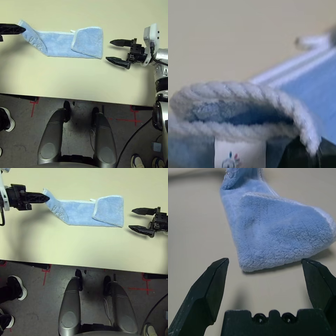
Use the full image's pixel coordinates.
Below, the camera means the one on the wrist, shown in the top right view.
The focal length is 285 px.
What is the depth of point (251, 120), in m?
0.130
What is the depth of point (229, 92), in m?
0.113
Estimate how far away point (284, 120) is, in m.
0.126
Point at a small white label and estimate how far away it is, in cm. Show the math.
Position in the image: (240, 160)
Edge pixels: (214, 160), (265, 162)
Apparent span = √((265 - 214)² + (162 - 160)²) = 51 px
Physical span ≈ 2.2 cm
Depth = focal length · physical span / apparent span = 285 · 2.2 / 51 = 12.3 cm
